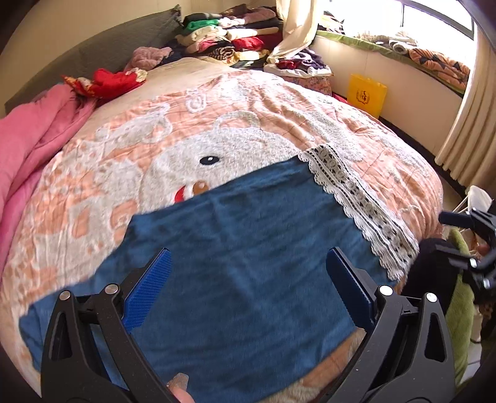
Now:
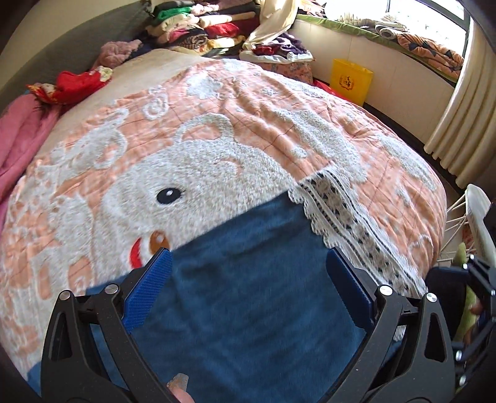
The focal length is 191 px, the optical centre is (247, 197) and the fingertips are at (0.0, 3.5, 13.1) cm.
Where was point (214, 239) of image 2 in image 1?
[245, 181]
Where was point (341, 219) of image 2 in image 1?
[337, 176]
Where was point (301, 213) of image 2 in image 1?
[306, 168]
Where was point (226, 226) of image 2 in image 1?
[252, 174]
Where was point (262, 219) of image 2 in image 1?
[279, 170]
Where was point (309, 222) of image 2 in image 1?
[313, 175]
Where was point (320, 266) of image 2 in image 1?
[320, 203]
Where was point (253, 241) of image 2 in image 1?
[273, 181]
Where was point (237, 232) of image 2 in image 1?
[261, 177]
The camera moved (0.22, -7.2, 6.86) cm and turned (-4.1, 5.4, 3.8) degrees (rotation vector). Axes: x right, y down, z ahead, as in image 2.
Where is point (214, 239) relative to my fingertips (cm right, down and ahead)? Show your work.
Same point in image 1: (245, 181)
Lens distortion: small
With the camera's turn undone = (245, 181) rotated by (4.1, -5.4, -3.8) degrees = (225, 168)
Parallax in y = 168 - 239 = -71 px
Pixels from centre = 168 - 197 = -29 px
Depth = (focal length * move down - pixels from centre * move ahead) / parallax = (191 * (-7.2) - (-29) * 6.86) / (-71) = (-1375.2 - (-198.94)) / (-71) = -1176.26 / (-71) = 16.6 cm
Right of the camera = (x - centre x) * depth / focal length = (214 - 247) * 16.6 / 191 = -2.9 cm
Down from the camera = (y - centre y) * depth / focal length = (239 - 197) * 16.6 / 191 = 3.7 cm
From the fingertips = (right, down, depth) - fingertips = (-2.9, 3.7, 16.6) - (0.0, 3.5, 13.1) = (-2.9, 0.2, 3.5) cm
Would the fingertips close on that exact spot? no
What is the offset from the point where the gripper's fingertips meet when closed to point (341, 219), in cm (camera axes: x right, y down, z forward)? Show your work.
Same point in image 1: (337, 176)
Lens distortion: too large to triangulate
Depth by eye ≈ 16.6 cm
Right of the camera ≈ 9.0 cm
Down from the camera ≈ 2.1 cm
From the fingertips = (right, down, depth) - fingertips = (9.0, 2.1, 16.6) - (0.0, 3.5, 13.1) = (9.0, -1.4, 3.5) cm
Would the fingertips close on that exact spot? no
